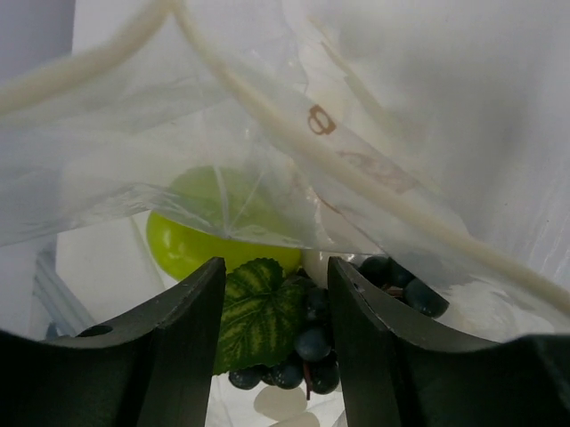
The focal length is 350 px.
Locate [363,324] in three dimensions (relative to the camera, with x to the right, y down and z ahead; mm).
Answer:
(20, 28, 90)

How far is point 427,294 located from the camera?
15.6cm

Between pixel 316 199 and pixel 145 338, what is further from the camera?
pixel 316 199

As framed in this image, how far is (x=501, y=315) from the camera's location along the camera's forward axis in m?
0.153

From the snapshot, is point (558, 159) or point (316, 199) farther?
point (316, 199)

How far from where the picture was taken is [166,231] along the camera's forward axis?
0.187 metres

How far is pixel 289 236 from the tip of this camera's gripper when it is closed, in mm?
48

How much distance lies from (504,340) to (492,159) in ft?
0.264

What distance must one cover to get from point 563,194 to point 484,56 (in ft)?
0.220

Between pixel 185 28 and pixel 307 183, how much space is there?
177mm

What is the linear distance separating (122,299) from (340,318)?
33.2cm

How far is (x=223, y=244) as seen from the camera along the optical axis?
18.8 cm

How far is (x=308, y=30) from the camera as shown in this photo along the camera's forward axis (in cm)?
20.9

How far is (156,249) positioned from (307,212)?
0.087m

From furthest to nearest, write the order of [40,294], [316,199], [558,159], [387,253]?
1. [40,294]
2. [316,199]
3. [387,253]
4. [558,159]

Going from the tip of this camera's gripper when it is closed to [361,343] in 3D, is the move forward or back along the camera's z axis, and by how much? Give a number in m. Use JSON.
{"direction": "back", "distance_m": 0.057}

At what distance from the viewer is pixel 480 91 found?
15.3cm

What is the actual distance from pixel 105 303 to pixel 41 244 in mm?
241

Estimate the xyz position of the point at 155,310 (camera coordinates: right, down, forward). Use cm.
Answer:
(-3.2, 2.4, 8.7)

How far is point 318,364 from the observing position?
155 millimetres

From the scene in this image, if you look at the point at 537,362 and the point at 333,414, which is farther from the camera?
the point at 333,414

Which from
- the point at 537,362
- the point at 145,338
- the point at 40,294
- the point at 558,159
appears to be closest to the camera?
the point at 537,362

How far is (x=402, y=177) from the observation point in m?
0.176

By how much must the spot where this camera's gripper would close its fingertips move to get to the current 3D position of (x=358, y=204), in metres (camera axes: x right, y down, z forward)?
(0.042, -0.027, 0.034)

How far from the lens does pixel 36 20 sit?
1.498 ft

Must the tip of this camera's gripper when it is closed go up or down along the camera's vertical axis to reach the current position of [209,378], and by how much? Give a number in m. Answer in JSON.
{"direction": "down", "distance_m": 0.035}

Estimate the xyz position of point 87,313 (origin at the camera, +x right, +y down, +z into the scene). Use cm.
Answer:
(-25.3, 12.5, 44.4)
